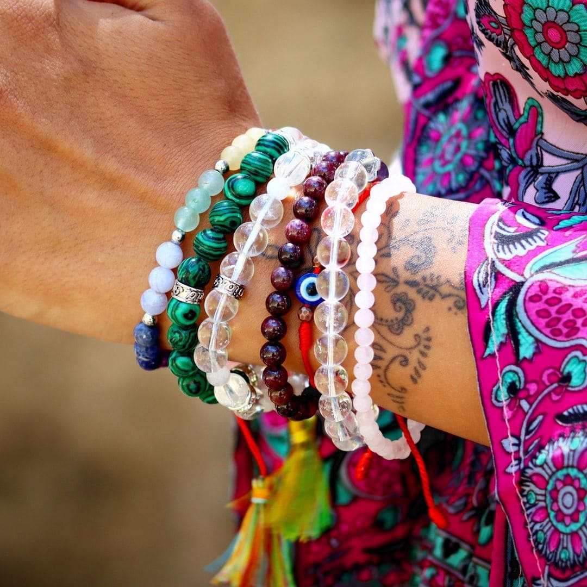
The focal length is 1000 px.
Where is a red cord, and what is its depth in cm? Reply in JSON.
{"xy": [424, 477], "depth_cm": 29.0}
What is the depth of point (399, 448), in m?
0.28
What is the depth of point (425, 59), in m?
0.36
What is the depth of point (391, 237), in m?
0.26
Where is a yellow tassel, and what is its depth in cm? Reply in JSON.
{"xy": [300, 488], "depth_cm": 32.6}
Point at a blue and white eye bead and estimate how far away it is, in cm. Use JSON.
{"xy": [307, 289], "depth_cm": 26.5}
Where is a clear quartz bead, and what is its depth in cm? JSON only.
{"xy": [292, 167], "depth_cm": 27.5}
